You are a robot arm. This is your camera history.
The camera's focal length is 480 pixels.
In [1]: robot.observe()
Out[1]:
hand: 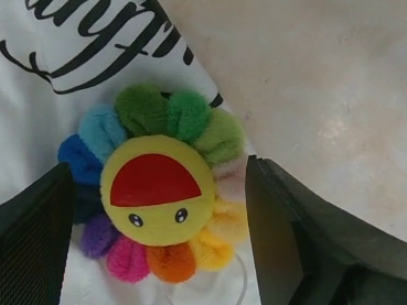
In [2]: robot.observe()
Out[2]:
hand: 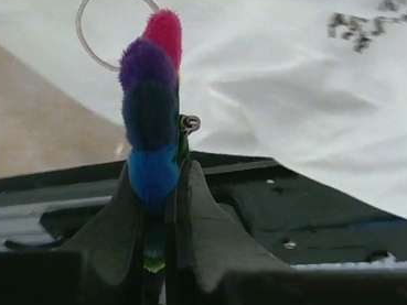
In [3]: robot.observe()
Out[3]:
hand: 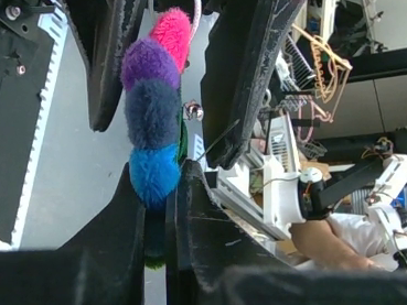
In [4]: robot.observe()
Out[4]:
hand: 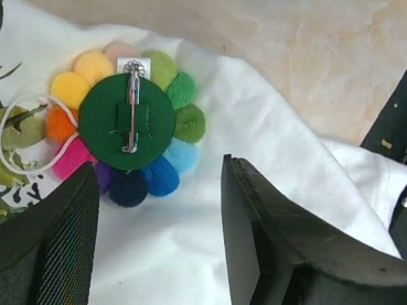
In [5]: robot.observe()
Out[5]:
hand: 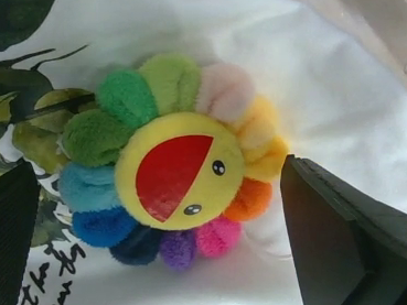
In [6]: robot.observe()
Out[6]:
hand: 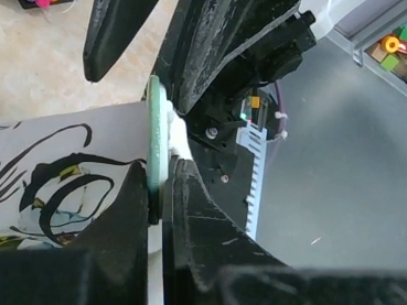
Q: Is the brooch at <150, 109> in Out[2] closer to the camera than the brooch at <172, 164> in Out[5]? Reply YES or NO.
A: YES.
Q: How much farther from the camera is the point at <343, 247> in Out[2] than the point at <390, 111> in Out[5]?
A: 0.255 m.
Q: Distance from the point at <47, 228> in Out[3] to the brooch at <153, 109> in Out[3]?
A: 0.373 m.
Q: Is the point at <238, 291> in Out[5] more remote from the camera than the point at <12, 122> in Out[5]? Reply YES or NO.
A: YES.
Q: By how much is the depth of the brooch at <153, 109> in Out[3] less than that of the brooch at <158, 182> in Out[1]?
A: 0.039 m.
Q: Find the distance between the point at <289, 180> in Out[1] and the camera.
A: 0.147 m.
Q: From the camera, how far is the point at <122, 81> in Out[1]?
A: 0.162 m.
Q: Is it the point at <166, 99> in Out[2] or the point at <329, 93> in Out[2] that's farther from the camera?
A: The point at <329, 93> in Out[2].
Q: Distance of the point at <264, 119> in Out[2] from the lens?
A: 0.300 m.
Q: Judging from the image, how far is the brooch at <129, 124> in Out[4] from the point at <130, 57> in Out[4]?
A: 0.031 m.
